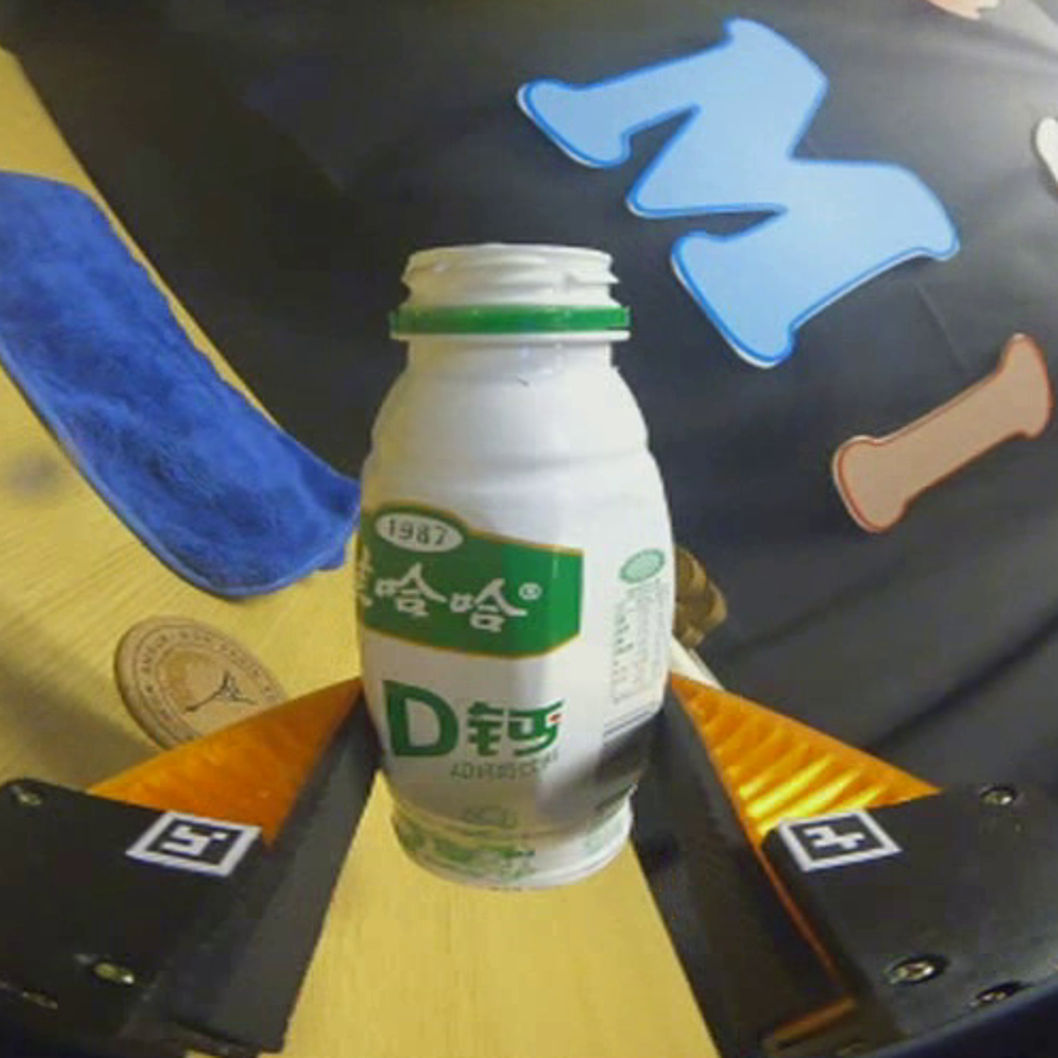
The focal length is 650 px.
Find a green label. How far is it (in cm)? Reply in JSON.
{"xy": [461, 591], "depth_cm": 10.0}
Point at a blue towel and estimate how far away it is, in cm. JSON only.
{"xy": [120, 363], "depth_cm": 31.1}
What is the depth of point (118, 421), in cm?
29.6
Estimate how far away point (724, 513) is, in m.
0.558
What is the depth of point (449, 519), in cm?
9.8
